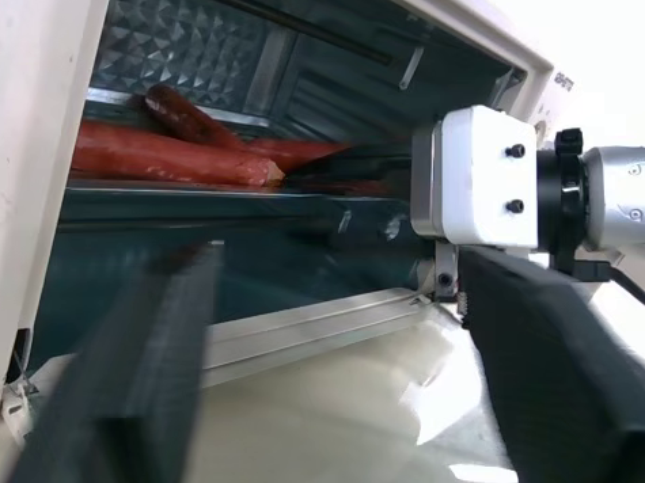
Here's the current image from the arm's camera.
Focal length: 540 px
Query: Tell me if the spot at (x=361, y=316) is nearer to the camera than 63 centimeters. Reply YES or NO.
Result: YES
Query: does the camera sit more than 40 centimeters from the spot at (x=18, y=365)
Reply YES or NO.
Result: NO
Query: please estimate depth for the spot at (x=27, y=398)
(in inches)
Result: 6.2 inches
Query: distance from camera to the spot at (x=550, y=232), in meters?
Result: 0.228 meters
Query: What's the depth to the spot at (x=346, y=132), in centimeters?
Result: 46.0 centimeters
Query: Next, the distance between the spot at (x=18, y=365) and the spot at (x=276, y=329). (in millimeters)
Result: 113 millimeters
